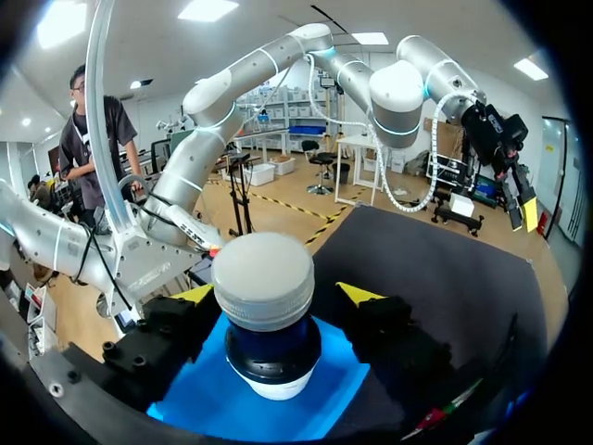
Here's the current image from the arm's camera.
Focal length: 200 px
Input: Distance from camera: which is greater, point 320,283 or point 218,222? Answer in a sentence.
Output: It's point 218,222.
Input: Would you say the cap at pixel 263,278 or point 371,61 is farther from the camera? Answer in a sentence.
Output: That would be point 371,61.
Input: Estimate the distance between the camera and point 290,119. In m, please. Round it. Tell me briefly.
Output: About 4.2 m.
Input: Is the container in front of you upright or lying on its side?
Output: Upright
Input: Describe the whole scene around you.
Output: You are in a bright lab or workshop with white walls, ceiling lights and a light brown floor marked with yellow and black tape. A container with a white lid is close in front of you, above a bright blue surface beside a dark work surface. Silver-white robot arms reach across the view, a person in a dark shirt stands on the left, and shelves, a table and a stool are in the background.
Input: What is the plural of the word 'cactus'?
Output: Cacti or cactuses
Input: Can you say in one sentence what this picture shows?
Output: A fisheye view of a lab with robot arms, with a white-lidded container between the gripper's fingers in the foreground and a person standing to the left.
